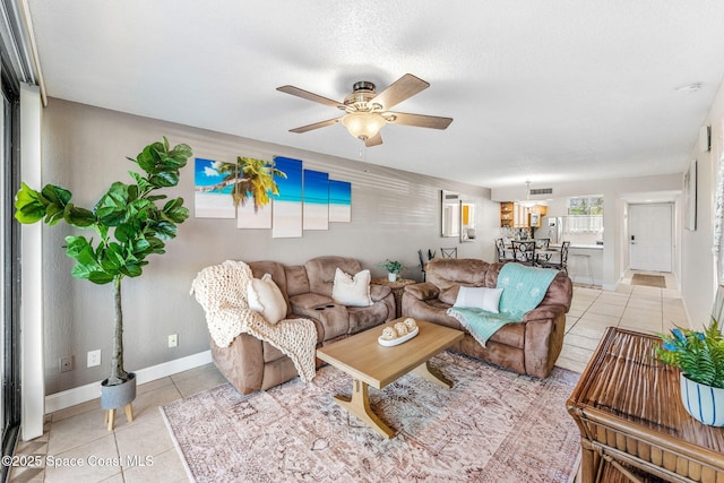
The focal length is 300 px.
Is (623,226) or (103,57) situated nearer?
(103,57)

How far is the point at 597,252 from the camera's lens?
22.9ft

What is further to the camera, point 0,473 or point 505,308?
point 505,308

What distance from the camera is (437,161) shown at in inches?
182

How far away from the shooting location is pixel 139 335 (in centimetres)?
272

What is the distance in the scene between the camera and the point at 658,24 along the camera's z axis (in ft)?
5.01

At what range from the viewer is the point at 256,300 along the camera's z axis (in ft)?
9.02

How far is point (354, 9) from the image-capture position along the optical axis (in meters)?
1.43

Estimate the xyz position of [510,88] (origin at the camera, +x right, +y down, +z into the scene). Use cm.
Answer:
(109, -112, 223)

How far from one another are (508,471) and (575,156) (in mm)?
4210

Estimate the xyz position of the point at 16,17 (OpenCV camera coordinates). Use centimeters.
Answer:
(-165, -107, 145)

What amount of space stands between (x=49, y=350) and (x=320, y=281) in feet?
7.90

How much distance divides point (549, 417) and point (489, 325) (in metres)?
0.86

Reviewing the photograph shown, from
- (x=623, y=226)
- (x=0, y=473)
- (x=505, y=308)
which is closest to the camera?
(x=0, y=473)

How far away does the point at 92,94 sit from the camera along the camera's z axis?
2303 mm

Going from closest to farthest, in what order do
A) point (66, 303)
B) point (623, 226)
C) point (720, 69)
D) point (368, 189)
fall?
point (720, 69) < point (66, 303) < point (368, 189) < point (623, 226)

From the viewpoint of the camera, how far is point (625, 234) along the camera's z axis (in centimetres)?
866

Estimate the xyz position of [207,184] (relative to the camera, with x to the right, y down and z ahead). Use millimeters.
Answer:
(-1572, -576, 3098)

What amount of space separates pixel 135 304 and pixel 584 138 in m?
4.91

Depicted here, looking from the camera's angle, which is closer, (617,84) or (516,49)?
(516,49)

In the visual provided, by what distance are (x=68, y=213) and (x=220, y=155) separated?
5.11 ft

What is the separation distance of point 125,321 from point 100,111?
1.79 m

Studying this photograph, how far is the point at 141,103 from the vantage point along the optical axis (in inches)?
97.3
